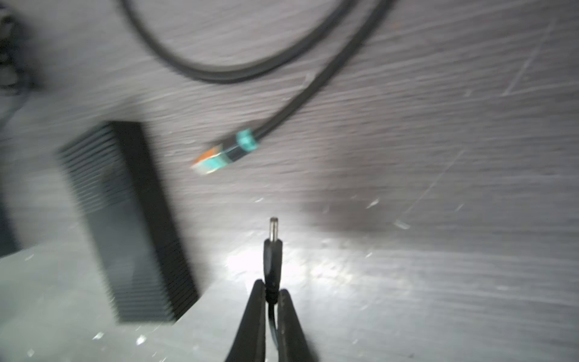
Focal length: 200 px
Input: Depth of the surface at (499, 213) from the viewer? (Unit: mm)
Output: About 95 millimetres.
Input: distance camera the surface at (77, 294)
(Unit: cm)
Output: About 23.4 centimetres.
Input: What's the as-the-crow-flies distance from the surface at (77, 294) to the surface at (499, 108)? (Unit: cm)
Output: About 39.1 centimetres.
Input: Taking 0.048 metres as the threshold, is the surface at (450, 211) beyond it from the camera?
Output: Yes.
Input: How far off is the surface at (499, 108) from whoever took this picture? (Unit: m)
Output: About 0.089 metres.
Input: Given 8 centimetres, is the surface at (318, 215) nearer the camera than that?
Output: No.
